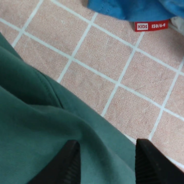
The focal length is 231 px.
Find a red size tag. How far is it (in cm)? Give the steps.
Position in the image: (151, 25)
Edge pixels: (134, 27), (168, 24)
Size in the image = √((168 - 134)² + (27 - 24)²) = 34 px
True size ≈ 3.0 cm
Depth = focal length · true size / size in the image = 231 · 3.0 / 34 = 20.4 cm
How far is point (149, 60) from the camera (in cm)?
21.8
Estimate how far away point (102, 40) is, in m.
0.213
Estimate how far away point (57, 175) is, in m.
0.080
